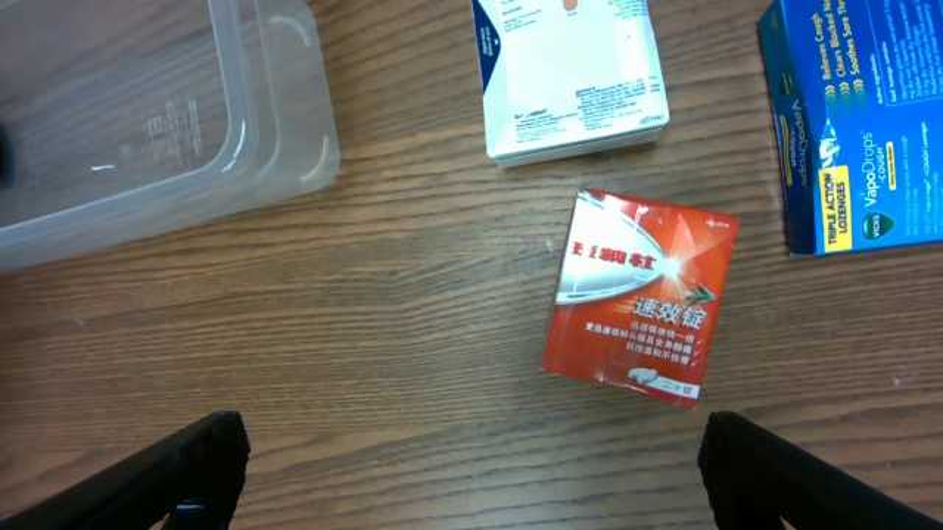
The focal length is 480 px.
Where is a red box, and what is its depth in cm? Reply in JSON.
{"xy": [650, 249], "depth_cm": 20.9}
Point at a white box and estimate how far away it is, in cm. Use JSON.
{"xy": [568, 52], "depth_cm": 20.9}
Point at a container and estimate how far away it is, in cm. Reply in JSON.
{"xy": [168, 117], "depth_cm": 30.5}
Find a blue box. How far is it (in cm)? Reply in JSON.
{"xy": [852, 50], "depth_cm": 18.9}
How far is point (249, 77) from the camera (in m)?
0.188
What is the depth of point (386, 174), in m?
0.271
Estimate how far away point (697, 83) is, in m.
0.232
